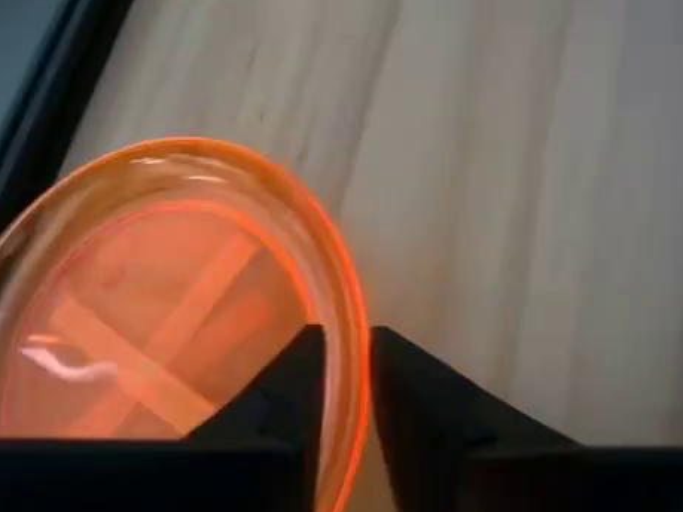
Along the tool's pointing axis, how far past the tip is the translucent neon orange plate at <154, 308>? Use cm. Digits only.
4.4
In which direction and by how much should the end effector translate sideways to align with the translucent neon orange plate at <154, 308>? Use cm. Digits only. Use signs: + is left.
+6.1
